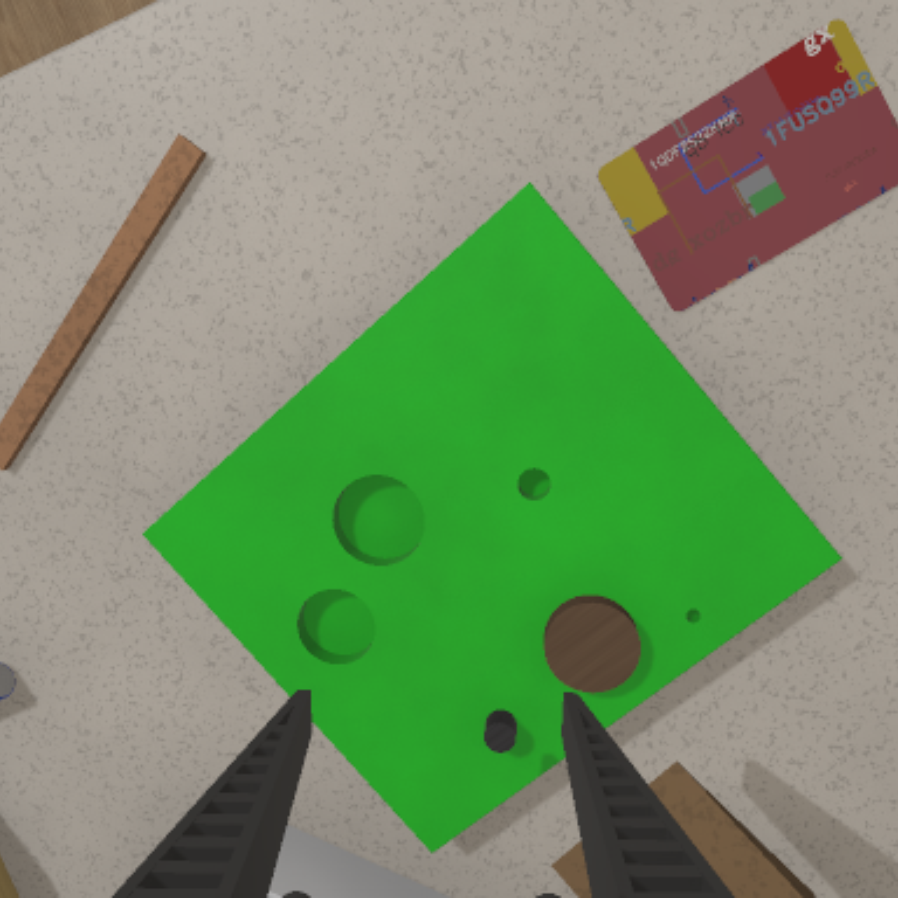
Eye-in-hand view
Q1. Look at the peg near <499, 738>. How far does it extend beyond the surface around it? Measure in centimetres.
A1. Approximately 0.9 centimetres.

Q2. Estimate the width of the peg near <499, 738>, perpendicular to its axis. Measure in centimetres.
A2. Approximately 1.1 centimetres.

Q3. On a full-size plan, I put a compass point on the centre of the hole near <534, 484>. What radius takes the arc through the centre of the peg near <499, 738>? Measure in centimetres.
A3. Approximately 8.7 centimetres.

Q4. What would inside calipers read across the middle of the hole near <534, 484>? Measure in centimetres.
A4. Approximately 1.1 centimetres.

